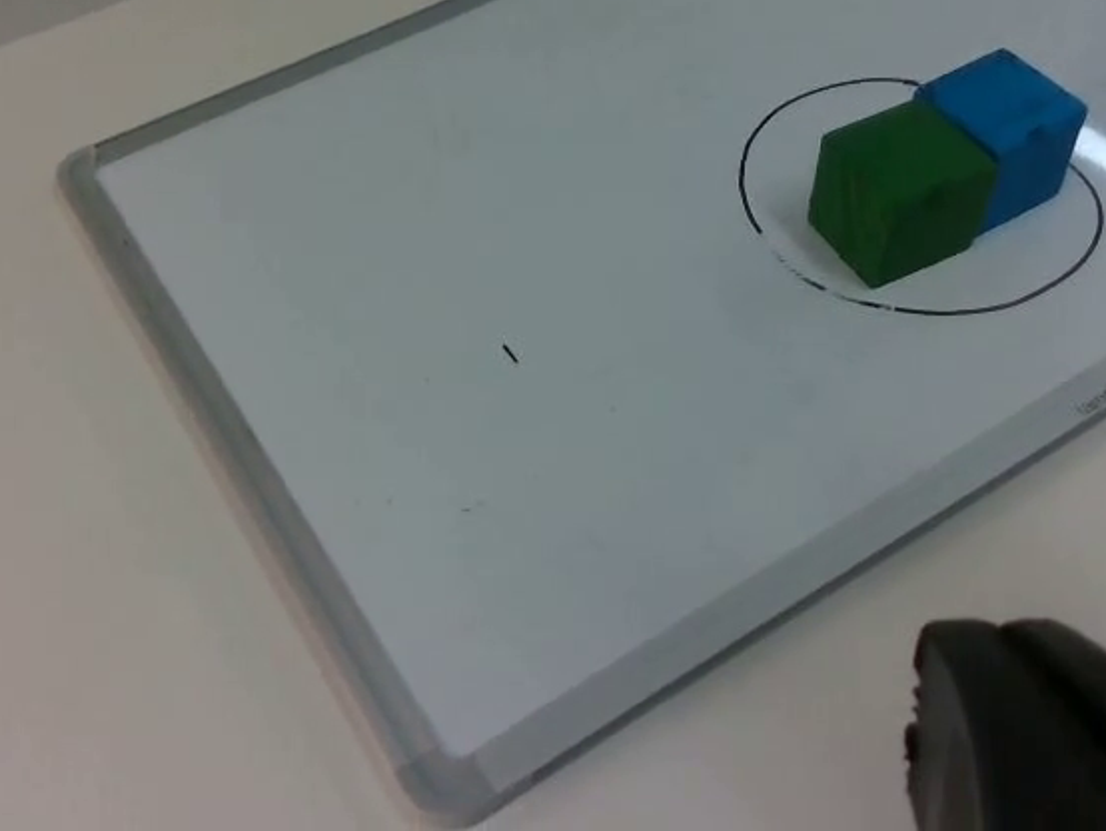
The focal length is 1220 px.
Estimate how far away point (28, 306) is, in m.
0.55
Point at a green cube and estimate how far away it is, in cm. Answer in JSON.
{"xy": [905, 182], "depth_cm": 48.3}
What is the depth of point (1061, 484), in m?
0.45
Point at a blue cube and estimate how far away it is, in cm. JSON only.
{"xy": [1003, 102], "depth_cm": 50.7}
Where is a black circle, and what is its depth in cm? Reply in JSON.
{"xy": [875, 80], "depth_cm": 60.4}
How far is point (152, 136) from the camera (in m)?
0.62
